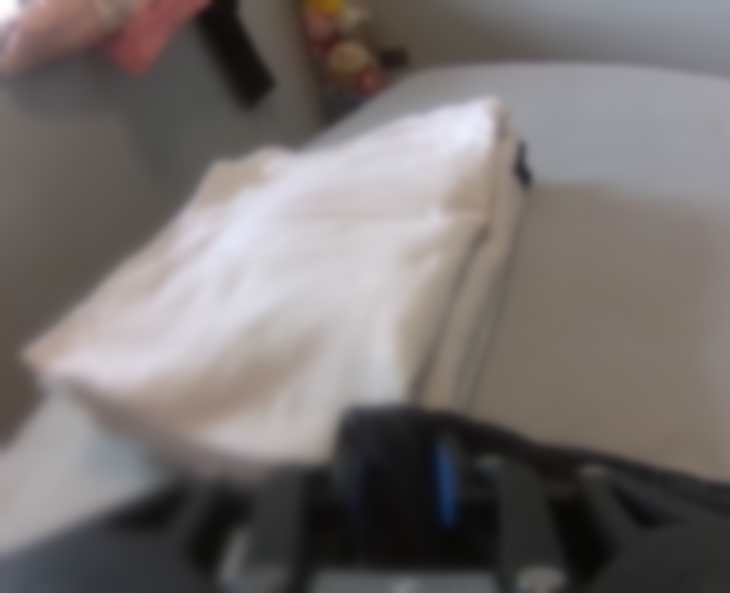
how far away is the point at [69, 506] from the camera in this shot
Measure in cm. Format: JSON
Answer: {"value_cm": 27.9}
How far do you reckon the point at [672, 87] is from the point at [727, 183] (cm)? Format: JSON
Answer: {"value_cm": 40.3}
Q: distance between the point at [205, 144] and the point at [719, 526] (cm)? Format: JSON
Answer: {"value_cm": 153.6}
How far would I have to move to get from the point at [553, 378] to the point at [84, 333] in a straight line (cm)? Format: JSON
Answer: {"value_cm": 30.1}
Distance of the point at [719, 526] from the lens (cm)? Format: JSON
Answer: {"value_cm": 5.6}
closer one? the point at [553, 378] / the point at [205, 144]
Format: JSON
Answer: {"value": "point at [553, 378]"}
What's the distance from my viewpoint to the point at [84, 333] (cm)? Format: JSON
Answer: {"value_cm": 26.6}
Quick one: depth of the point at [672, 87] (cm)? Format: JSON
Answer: {"value_cm": 64.9}
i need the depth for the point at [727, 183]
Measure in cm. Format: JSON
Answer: {"value_cm": 38.3}
